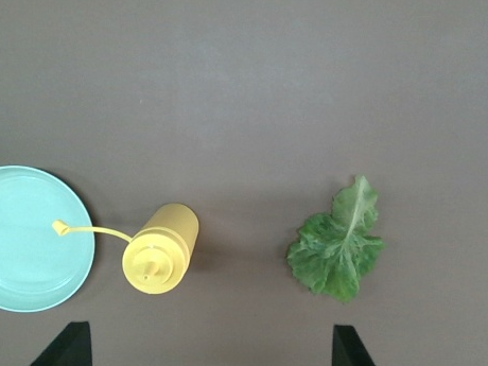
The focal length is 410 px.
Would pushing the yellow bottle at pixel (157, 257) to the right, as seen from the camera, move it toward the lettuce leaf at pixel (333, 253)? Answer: yes
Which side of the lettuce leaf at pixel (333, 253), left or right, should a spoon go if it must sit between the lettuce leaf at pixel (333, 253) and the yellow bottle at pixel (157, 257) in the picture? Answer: left
